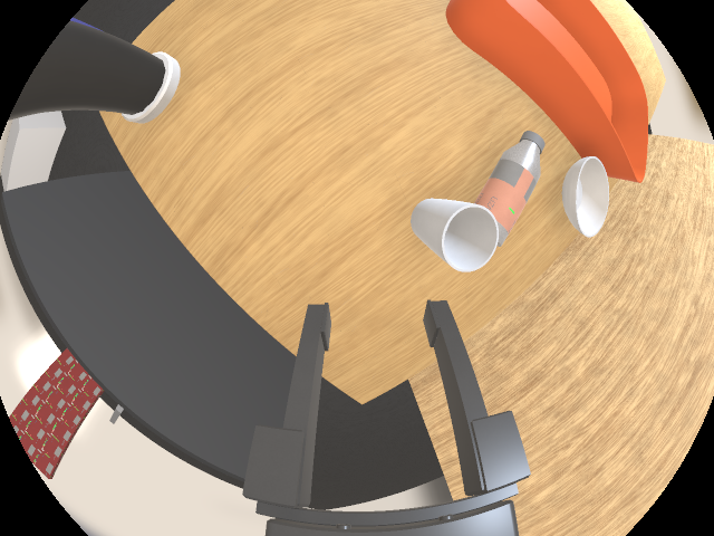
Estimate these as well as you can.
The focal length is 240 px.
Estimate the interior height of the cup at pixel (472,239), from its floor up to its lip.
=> 8.0 centimeters.
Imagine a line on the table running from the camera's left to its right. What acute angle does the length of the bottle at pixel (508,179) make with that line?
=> 58 degrees.
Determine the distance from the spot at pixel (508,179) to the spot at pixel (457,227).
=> 7.6 centimeters.
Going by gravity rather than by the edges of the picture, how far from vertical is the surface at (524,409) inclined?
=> 0 degrees.
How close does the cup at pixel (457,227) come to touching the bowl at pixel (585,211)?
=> 17.6 centimeters.
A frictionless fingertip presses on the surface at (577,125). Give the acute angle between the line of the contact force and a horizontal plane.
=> 0 degrees.
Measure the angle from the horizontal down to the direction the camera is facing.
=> 68 degrees.
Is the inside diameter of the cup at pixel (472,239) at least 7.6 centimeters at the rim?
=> No.
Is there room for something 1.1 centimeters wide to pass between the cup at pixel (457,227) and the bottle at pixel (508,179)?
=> No.
